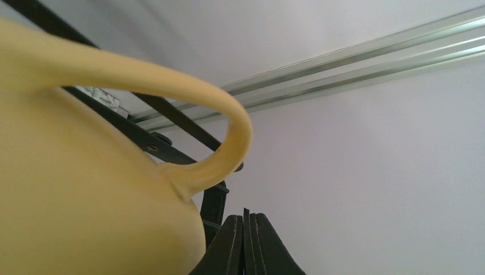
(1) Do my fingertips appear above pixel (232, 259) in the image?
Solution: Yes.
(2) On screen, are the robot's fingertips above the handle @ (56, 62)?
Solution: No.
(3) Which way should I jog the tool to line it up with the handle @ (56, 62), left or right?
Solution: Left, judging by the image.
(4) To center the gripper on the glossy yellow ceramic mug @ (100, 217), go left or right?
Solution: I'd say left.
